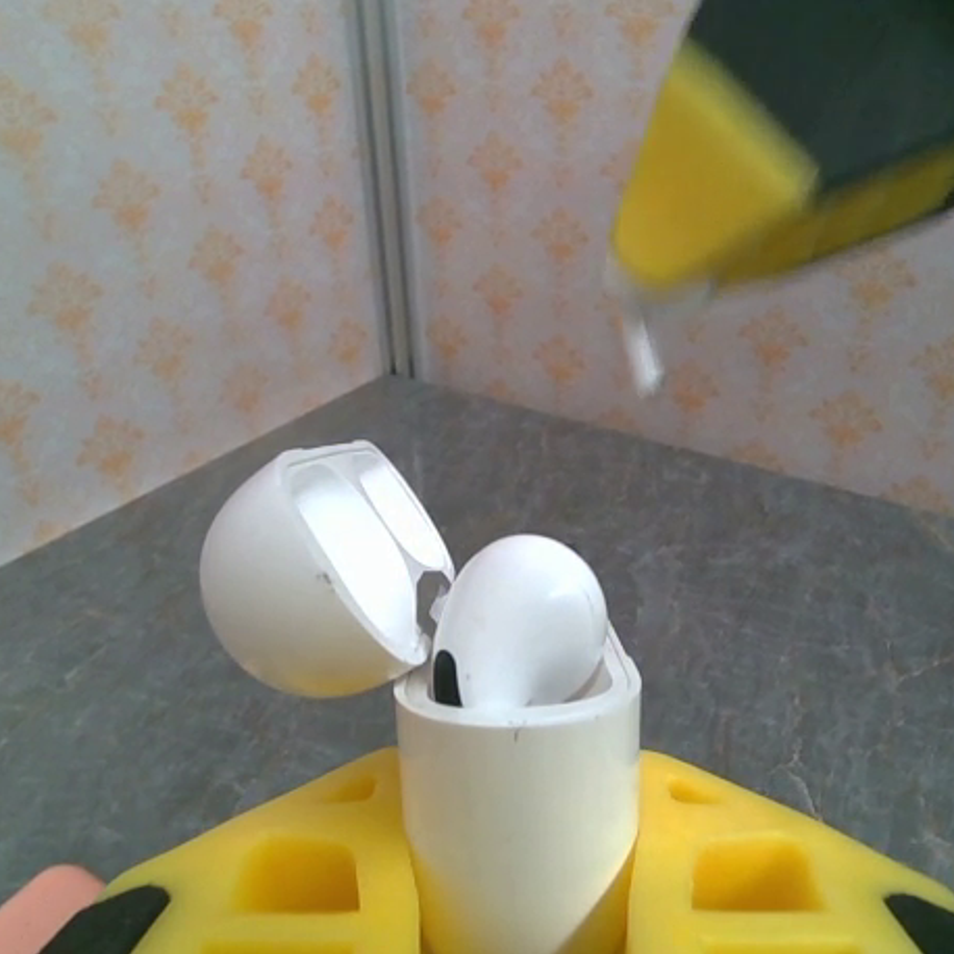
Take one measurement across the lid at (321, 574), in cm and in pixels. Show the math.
Physical span ≈ 1.9 cm
Endpoints: (258, 473), (387, 680)
Apparent span = √((387 - 258)² + (680 - 473)²) = 244 px
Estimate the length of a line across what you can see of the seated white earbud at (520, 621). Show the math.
Physical span ≈ 1.5 cm
Endpoints: (438, 621), (607, 621)
Apparent span = 607 - 438 = 169 px
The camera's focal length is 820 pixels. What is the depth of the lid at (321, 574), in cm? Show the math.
Depth = focal length · physical span / apparent span = 820 · 1.9 / 244 = 6.4 cm
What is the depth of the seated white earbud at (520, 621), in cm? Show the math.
Depth = focal length · physical span / apparent span = 820 · 1.5 / 169 = 7.3 cm
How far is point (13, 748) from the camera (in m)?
0.441
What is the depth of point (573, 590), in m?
0.069
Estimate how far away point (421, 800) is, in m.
0.064
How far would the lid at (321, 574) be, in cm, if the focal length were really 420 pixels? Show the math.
Depth = focal length · physical span / apparent span = 420 · 1.9 / 244 = 3.3 cm
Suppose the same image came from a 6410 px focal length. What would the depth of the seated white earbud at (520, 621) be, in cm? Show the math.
Depth = focal length · physical span / apparent span = 6410 · 1.5 / 169 = 56.9 cm
